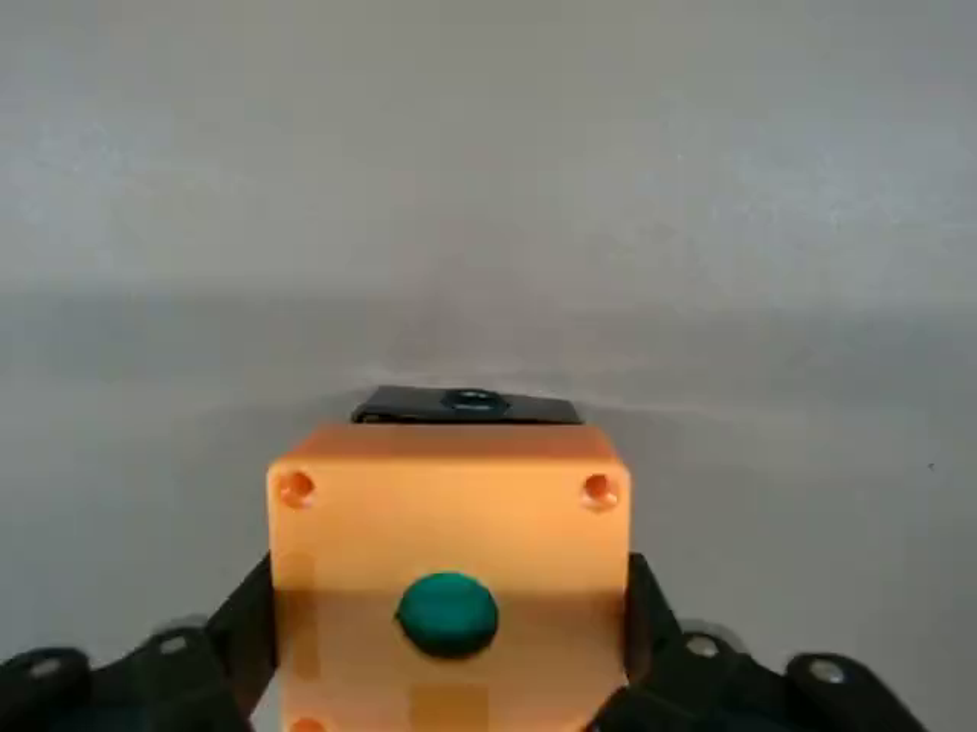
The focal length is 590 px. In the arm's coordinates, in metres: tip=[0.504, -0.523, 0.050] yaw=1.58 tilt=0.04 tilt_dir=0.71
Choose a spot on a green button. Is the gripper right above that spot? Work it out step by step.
Green button: at (446, 615)
Going straight down, the gripper lands at: (459, 566)
Offset right in the image ~ -0.001 m
Offset up in the image ~ 0.004 m
Image right, in the arm's axes = (cos(yaw), sin(yaw)) = (cos(1.58), sin(1.58)) = (-0.009, 1.000)
Image up, in the arm's axes = (-sin(yaw), cos(yaw)) = (-1.000, -0.009)
Move = offset right * image right + offset up * image up = -0.001 * (-0.009, 1.000) + 0.004 * (-1.000, -0.009) = (-0.004, -0.001) m
Goal = tip + move = (0.504, -0.523) + (-0.004, -0.001) = (0.500, -0.524) m
Length of the move = sqrt((-0.004)**2 + (-0.001)**2) = 0.004 m
Lined up (within 0.02 m)? 0.004 < 0.02, so yes
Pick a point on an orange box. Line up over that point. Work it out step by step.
Orange box: at (368, 534)
Going straight down, the gripper lands at: (459, 566)
Offset right in the image ~ -0.017 m
Offset up in the image ~ 0.022 m
Image right, in the arm's axes = (cos(yaw), sin(yaw)) = (cos(1.58), sin(1.58)) = (-0.009, 1.000)
Image up, in the arm's axes = (-sin(yaw), cos(yaw)) = (-1.000, -0.009)
Move = offset right * image right + offset up * image up = -0.017 * (-0.009, 1.000) + 0.022 * (-1.000, -0.009) = (-0.022, -0.017) m
Goal = tip + move = (0.504, -0.523) + (-0.022, -0.017) = (0.482, -0.540) m
Length of the move = sqrt((-0.022)**2 + (-0.017)**2) = 0.028 m
Already lined up (within 0.02 m)? 0.028 >= 0.02, so no
